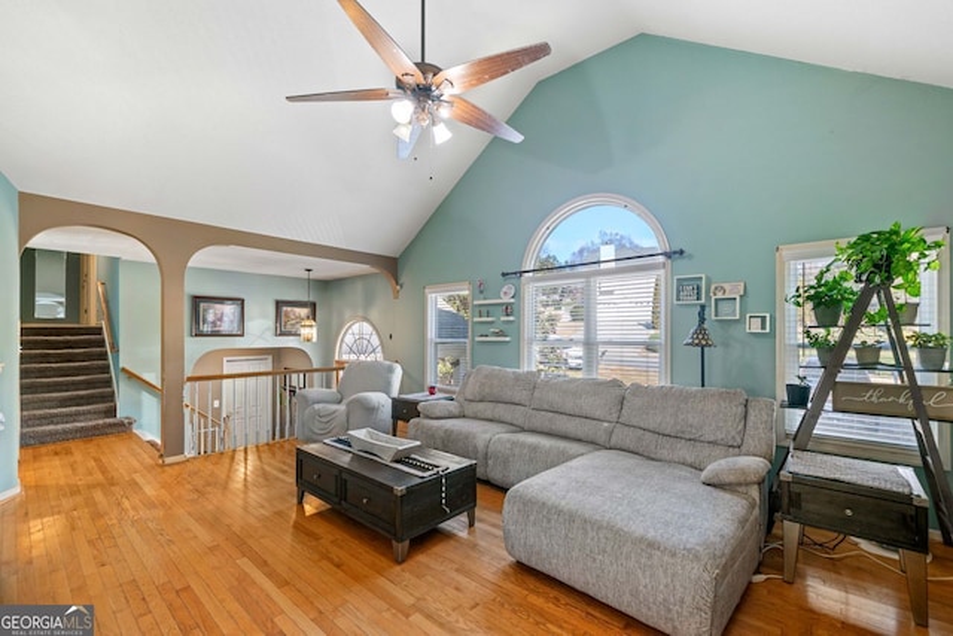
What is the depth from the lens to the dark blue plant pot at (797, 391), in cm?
269.3
